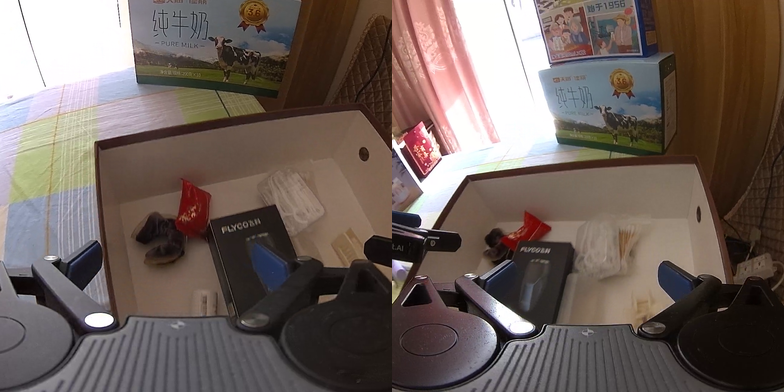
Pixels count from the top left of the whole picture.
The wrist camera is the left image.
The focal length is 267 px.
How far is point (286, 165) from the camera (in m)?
0.36
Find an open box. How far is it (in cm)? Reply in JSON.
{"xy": [254, 138], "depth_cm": 29.6}
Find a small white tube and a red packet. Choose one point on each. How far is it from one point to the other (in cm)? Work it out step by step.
Small white tube: at (205, 303), depth: about 24.3 cm
Red packet: at (193, 208), depth: about 29.6 cm
Gap across the image: about 9.2 cm
Depth gap = 29.6 - 24.3 = 5.3 cm
Distance = sqrt(gap across the image^2 + depth gap^2) = sqrt(9.2^2 + 5.3^2) = 10.6 cm
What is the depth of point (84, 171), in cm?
37.5
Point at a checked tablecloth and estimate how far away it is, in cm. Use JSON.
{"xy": [40, 152], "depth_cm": 39.7}
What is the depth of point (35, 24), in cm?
115.7
